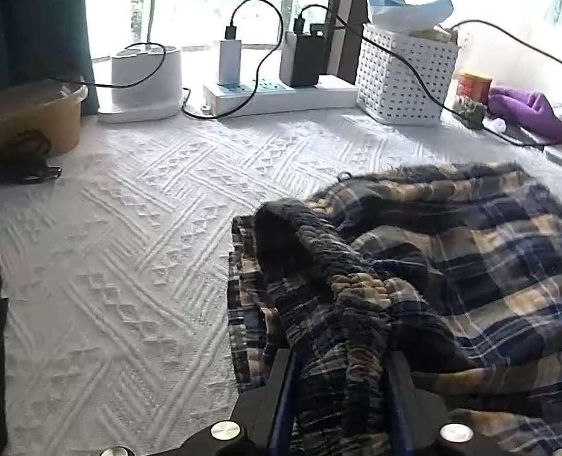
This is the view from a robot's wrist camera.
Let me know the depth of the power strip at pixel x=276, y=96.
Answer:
roughly 0.417 m
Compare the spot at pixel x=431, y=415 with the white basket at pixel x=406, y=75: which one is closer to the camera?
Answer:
the spot at pixel x=431, y=415
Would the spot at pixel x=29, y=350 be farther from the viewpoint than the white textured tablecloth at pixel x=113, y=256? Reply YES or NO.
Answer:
NO
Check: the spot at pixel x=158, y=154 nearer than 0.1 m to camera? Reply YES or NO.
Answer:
NO
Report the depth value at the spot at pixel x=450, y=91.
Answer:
roughly 0.585 m
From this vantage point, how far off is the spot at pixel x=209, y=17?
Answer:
roughly 1.739 m
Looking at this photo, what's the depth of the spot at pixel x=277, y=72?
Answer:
roughly 0.450 m
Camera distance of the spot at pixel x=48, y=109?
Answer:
roughly 0.288 m
